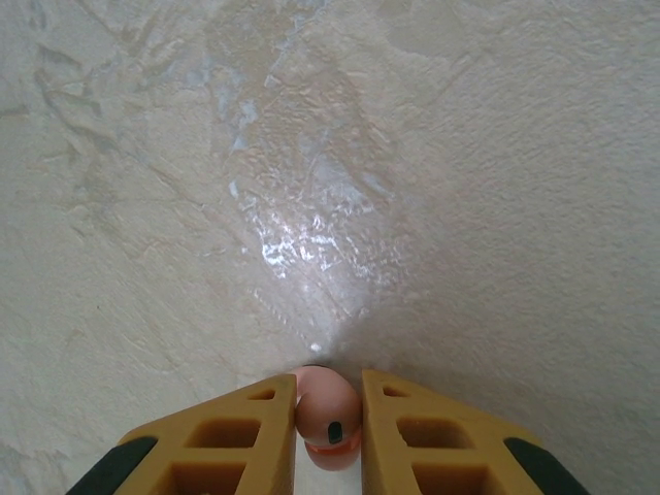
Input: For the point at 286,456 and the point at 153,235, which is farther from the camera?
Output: point at 153,235
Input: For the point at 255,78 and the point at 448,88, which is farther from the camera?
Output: point at 255,78
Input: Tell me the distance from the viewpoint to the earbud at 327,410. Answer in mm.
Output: 83
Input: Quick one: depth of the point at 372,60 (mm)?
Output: 91
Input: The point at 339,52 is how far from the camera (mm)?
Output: 94
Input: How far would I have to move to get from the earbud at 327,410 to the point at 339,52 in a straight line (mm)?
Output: 80
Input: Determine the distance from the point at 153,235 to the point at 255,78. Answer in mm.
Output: 57
